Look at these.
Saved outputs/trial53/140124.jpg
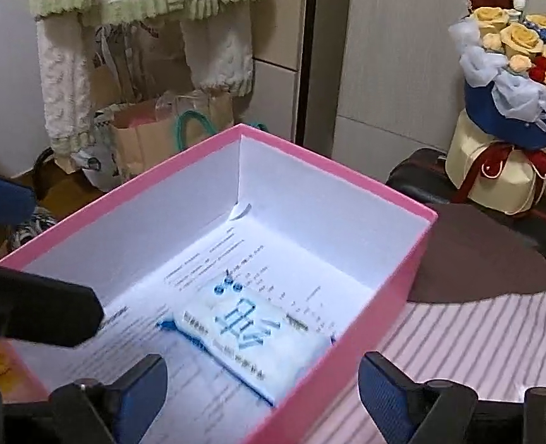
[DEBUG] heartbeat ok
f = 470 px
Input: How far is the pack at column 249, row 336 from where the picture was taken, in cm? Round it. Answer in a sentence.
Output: The camera sees the pack at column 249, row 336 at a depth of 36 cm.
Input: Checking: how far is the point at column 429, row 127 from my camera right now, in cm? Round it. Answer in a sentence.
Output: The estimated depth of the point at column 429, row 127 from the camera is 99 cm.
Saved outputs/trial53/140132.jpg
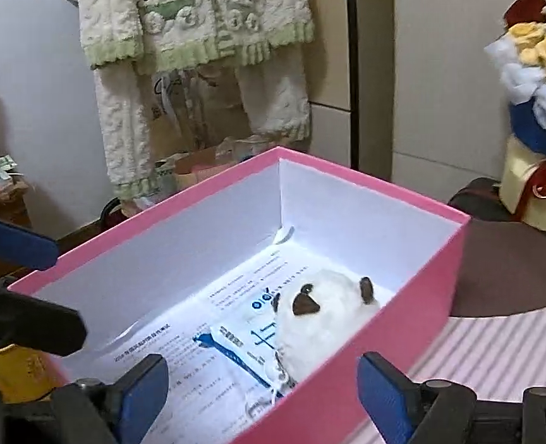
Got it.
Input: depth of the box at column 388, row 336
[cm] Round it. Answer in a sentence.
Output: From where the picture was taken, the box at column 388, row 336 is about 28 cm away.
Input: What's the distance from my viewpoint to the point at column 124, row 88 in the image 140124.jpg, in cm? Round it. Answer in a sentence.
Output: Measured from the camera, the point at column 124, row 88 in the image 140124.jpg is 148 cm away.
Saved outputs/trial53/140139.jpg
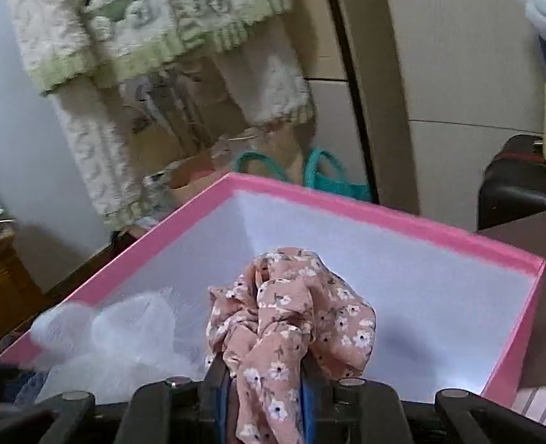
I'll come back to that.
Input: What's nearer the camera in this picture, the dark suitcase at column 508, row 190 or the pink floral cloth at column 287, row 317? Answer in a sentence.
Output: Of the two, the dark suitcase at column 508, row 190 and the pink floral cloth at column 287, row 317, the one nearest the camera is the pink floral cloth.
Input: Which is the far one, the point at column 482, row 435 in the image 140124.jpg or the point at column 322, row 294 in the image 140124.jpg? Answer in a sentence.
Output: Of the point at column 482, row 435 in the image 140124.jpg and the point at column 322, row 294 in the image 140124.jpg, the camera is farther from the point at column 322, row 294 in the image 140124.jpg.
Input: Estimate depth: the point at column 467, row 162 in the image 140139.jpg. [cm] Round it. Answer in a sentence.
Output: Along the camera's viewing axis, the point at column 467, row 162 in the image 140139.jpg is 89 cm out.
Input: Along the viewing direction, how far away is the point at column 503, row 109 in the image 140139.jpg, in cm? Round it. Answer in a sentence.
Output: The point at column 503, row 109 in the image 140139.jpg has a depth from the camera of 77 cm.
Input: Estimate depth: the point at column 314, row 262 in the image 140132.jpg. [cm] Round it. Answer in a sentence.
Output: From where the picture was taken, the point at column 314, row 262 in the image 140132.jpg is about 48 cm away.
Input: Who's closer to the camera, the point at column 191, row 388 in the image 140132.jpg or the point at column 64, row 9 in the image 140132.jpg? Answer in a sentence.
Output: In the depth comparison of the point at column 191, row 388 in the image 140132.jpg and the point at column 64, row 9 in the image 140132.jpg, the closer one is the point at column 191, row 388 in the image 140132.jpg.
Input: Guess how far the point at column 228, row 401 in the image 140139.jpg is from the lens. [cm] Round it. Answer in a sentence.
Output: The range from the camera to the point at column 228, row 401 in the image 140139.jpg is 10 cm.
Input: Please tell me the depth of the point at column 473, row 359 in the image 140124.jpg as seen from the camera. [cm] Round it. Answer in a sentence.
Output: The range from the camera to the point at column 473, row 359 in the image 140124.jpg is 37 cm.
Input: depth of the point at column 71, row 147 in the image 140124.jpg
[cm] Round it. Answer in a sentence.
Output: The range from the camera to the point at column 71, row 147 in the image 140124.jpg is 102 cm.
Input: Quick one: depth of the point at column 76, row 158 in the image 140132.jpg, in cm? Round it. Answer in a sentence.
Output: In camera coordinates, the point at column 76, row 158 in the image 140132.jpg has a depth of 155 cm.
